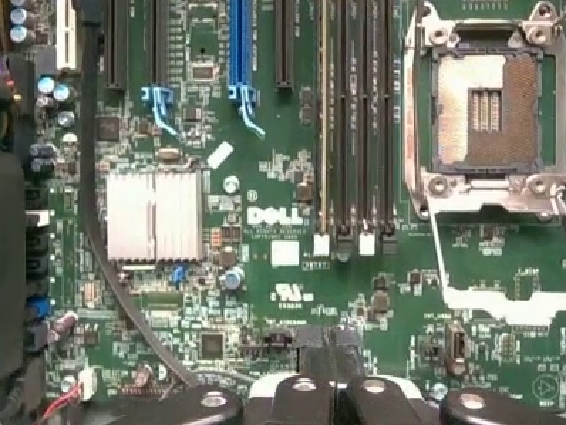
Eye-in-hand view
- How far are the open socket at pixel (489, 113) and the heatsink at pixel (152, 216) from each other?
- 16.9 centimeters
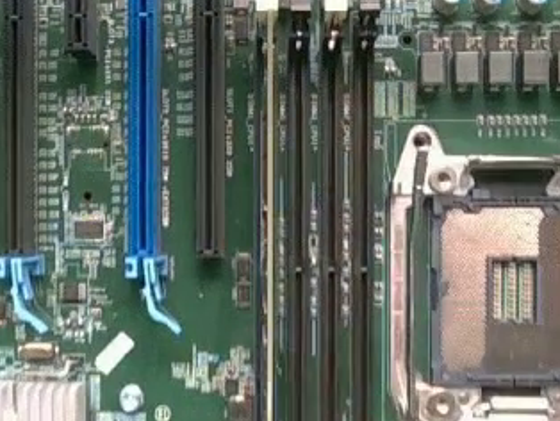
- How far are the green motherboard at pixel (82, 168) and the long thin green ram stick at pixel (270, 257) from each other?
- 6.8 centimeters
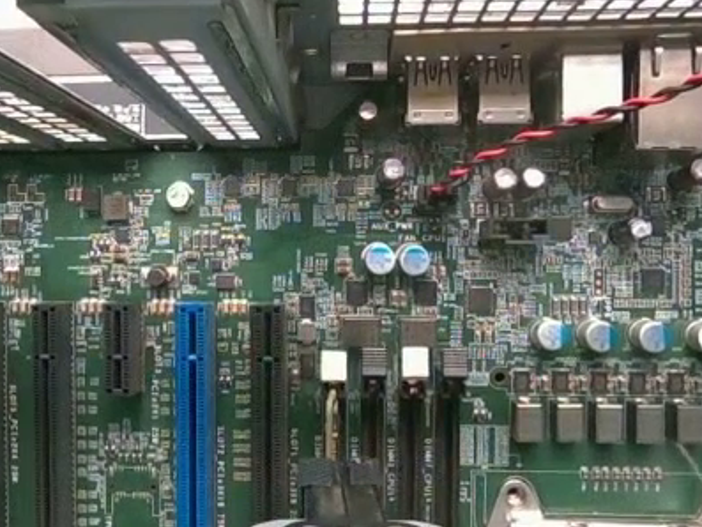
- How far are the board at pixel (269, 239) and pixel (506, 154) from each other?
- 6.9 centimeters
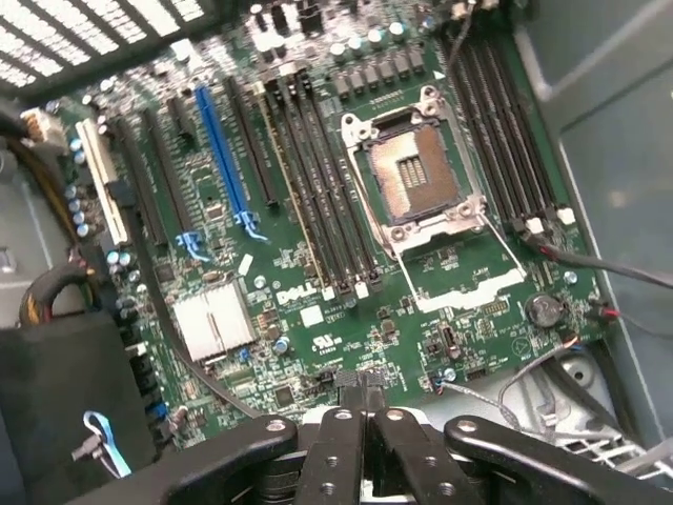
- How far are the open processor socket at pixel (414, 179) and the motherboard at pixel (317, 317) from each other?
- 11.3 centimeters
